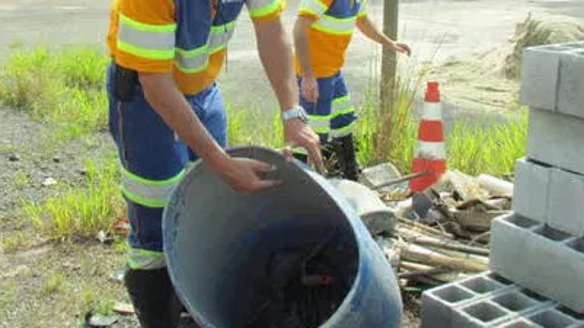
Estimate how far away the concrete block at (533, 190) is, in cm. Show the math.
Edges: (532, 161), (527, 218)
True size ≈ 21.3 cm
Size in pixels = sqrt((532 - 527)^2 + (218 - 161)^2) = 57 px
Focal length ≈ 740 px
Distance = focal length * true size / size in pixels = 740 * 21.3 / 57 = 276.5 cm
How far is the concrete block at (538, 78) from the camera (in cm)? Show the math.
Edges: (543, 45), (535, 108)
True size ≈ 23.1 cm
Size in pixels = sqrt((543 - 535)^2 + (108 - 45)^2) = 64 px
Distance = focal length * true size / size in pixels = 740 * 23.1 / 64 = 267.1 cm
